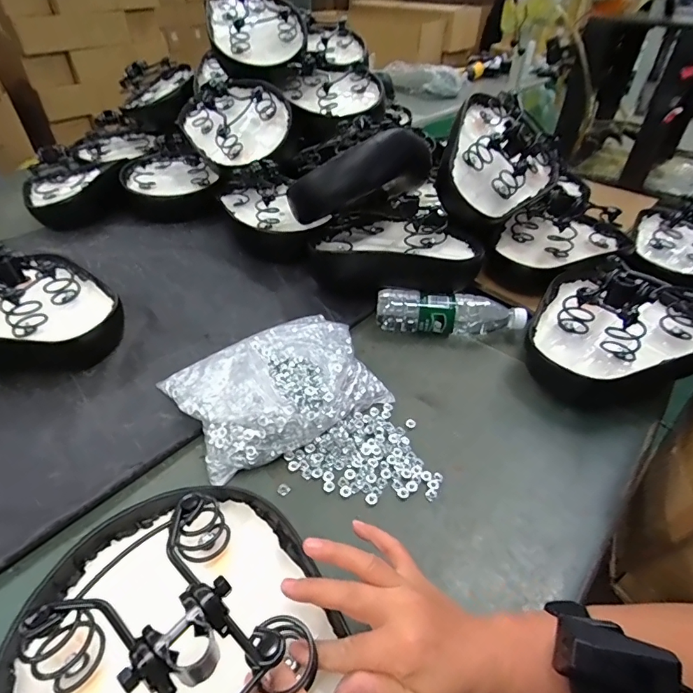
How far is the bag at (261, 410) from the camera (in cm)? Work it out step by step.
Opposite edges: (208, 477), (387, 388)
Physical size ~ 26.1 cm
Size in pixels = sqrt((387 - 208)**2 + (477 - 388)**2) = 200 px
Focal length ~ 440 px
Depth = focal length * physical size / size in pixels = 440 * 26.1 / 200 = 57.4 cm
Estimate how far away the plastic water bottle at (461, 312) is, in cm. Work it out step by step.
Opposite edges: (376, 309), (527, 320)
Physical size ~ 24.0 cm
Size in pixels = sqrt((527 - 376)**2 + (320 - 309)**2) = 151 px
Depth = focal length * physical size / size in pixels = 440 * 24.0 / 151 = 69.9 cm
